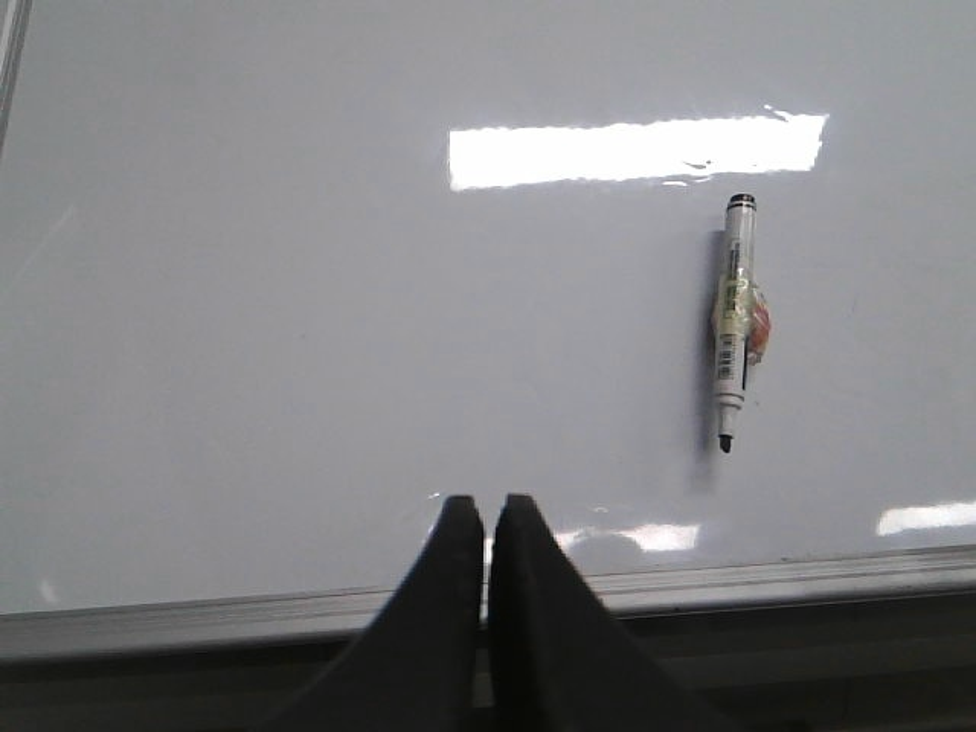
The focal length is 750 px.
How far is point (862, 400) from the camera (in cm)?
38.1
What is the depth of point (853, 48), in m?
0.46
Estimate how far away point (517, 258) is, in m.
0.39
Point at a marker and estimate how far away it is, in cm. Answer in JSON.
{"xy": [734, 301], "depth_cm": 36.9}
